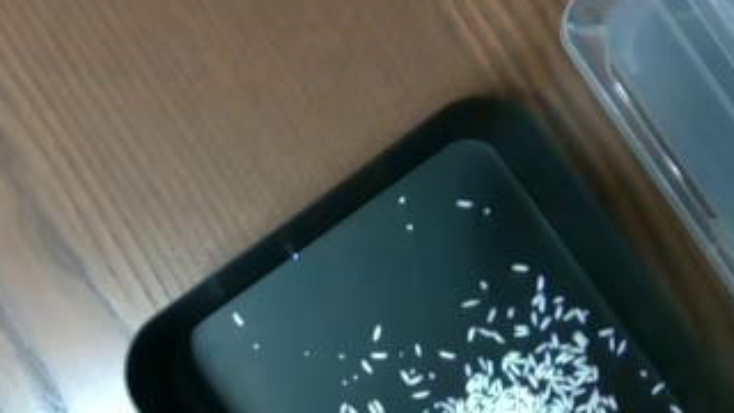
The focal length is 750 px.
The distance between the camera and the spot at pixel (565, 391) comes out to 31.9 cm.
In camera coordinates, the spot at pixel (719, 111) has a depth of 31.0 cm.
The distance from the spot at pixel (595, 143) to the spot at pixel (691, 90) is 4.2 cm.
The spot at pixel (563, 69) lies at roughly 33.2 cm from the camera.
The picture puts the spot at pixel (122, 203) at a depth of 32.5 cm.
A straight line from the spot at pixel (719, 111) to the spot at pixel (76, 168) would be 27.1 cm long.
In camera coordinates, the spot at pixel (595, 143) has a depth of 33.0 cm.
The real-world distance between the spot at pixel (563, 69) and the spot at pixel (122, 203) is approximately 20.1 cm.
